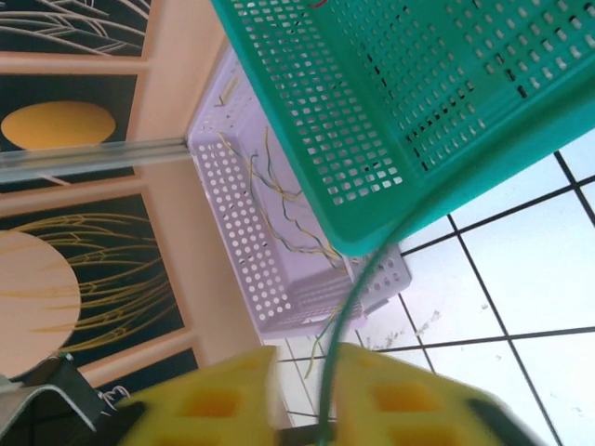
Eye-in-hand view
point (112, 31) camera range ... 0.515 metres
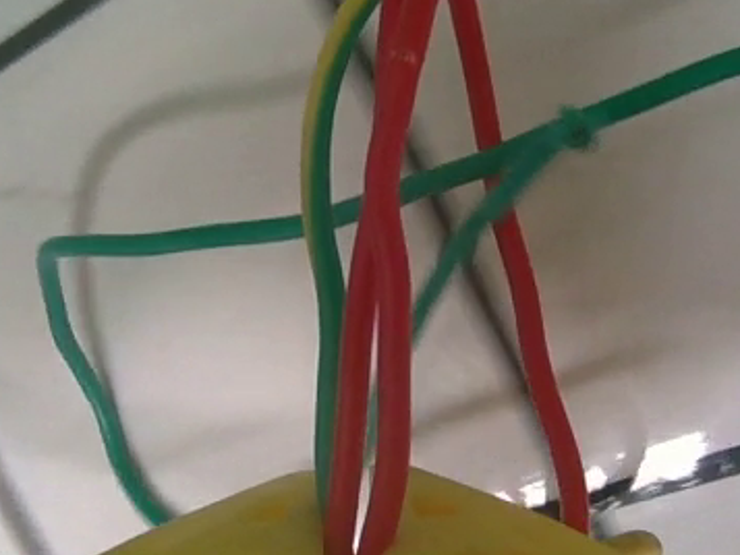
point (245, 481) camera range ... 0.138 metres
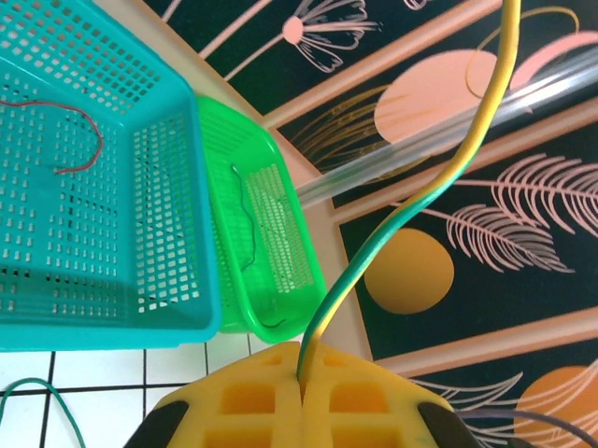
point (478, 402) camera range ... 0.623 metres
